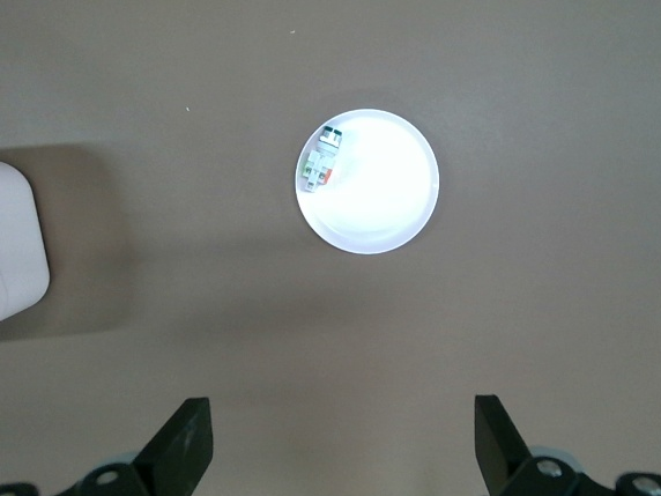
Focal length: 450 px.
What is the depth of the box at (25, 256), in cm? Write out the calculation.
Actual size ~ 16.7 cm
Endpoints: (25, 178), (25, 309)
Apparent size = 309 - 178 = 131 px
Depth = focal length * actual size / apparent size = 450 * 16.7 / 131 = 57.4 cm
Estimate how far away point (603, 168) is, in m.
0.591
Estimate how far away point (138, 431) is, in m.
0.646
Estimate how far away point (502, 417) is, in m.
0.131
